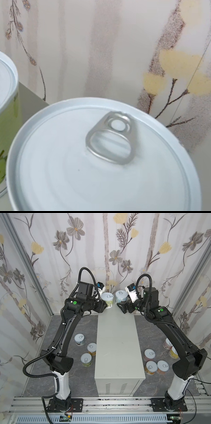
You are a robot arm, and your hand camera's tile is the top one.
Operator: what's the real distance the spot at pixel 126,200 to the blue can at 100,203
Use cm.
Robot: 1.0 centimeters
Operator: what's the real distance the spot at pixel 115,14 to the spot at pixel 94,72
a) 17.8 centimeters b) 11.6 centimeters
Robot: b)
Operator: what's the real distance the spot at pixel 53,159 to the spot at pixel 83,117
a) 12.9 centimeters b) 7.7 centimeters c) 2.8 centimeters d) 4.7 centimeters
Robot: c)
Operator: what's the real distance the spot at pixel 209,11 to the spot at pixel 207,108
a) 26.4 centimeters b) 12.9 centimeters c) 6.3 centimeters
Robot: b)
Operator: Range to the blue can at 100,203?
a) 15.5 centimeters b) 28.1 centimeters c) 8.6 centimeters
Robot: c)
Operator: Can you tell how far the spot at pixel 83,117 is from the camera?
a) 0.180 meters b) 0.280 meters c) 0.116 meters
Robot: c)
